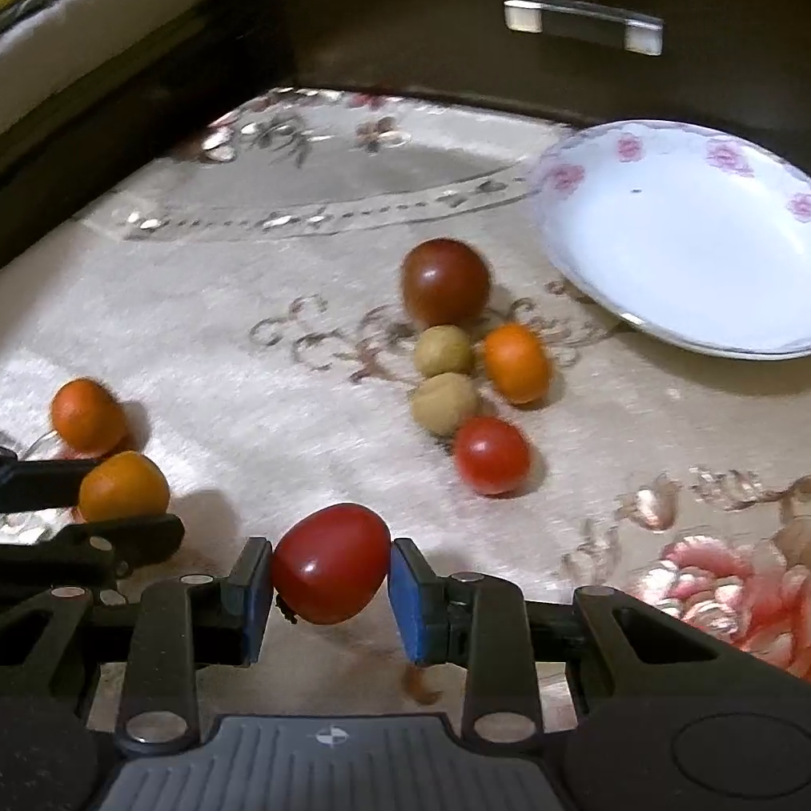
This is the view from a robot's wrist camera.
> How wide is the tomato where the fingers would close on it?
2.6 cm wide.
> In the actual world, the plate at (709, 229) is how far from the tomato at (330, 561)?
Roughly 27.6 cm in a straight line.
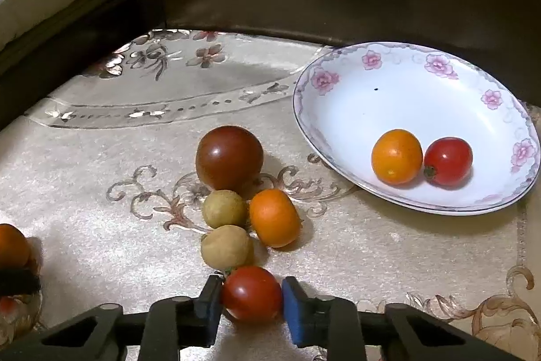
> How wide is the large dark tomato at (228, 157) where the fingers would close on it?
4.1 cm wide.
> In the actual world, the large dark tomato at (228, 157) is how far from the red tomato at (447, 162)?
Roughly 13.0 cm in a straight line.
